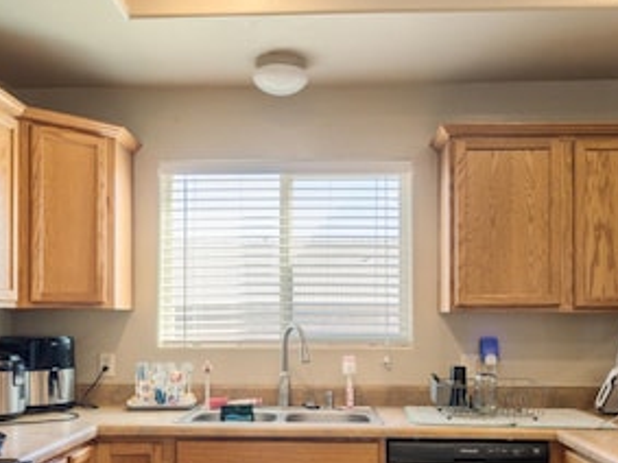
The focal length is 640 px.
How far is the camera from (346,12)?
2514 mm

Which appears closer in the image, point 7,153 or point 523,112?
point 7,153

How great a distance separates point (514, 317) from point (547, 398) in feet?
1.35

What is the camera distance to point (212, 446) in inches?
95.7

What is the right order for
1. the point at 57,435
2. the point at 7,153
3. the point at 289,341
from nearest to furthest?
the point at 57,435 → the point at 7,153 → the point at 289,341

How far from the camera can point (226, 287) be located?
321cm

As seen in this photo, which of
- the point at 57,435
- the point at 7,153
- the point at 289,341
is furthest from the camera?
the point at 289,341

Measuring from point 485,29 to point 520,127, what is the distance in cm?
46

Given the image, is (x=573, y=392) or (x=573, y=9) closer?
(x=573, y=9)

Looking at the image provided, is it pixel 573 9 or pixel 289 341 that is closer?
pixel 573 9

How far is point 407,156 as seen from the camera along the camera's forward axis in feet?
10.6

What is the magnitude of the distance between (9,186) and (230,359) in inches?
49.6

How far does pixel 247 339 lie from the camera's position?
10.4ft

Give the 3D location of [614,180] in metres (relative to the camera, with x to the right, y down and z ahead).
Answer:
(1.31, -0.21, 2.84)

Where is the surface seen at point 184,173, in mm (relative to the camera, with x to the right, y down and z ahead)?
(-629, -278, 3282)

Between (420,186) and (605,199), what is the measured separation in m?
0.83

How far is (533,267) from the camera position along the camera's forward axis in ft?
9.27

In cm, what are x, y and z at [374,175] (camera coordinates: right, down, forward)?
(32, -26, 327)

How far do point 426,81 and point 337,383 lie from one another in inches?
59.8

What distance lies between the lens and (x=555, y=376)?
9.99ft

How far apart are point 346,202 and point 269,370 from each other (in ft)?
3.03

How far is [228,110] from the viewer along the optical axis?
327 centimetres

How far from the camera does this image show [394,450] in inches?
94.7
